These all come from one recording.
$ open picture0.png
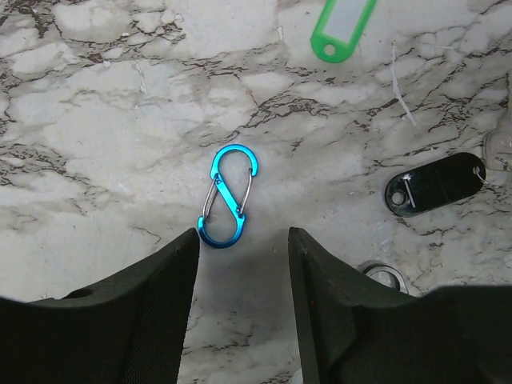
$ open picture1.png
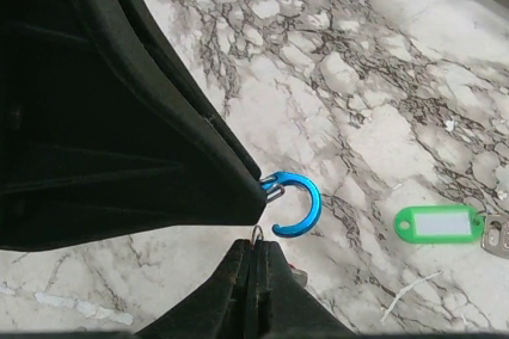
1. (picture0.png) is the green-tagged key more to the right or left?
Right
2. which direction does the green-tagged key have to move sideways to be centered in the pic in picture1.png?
Left
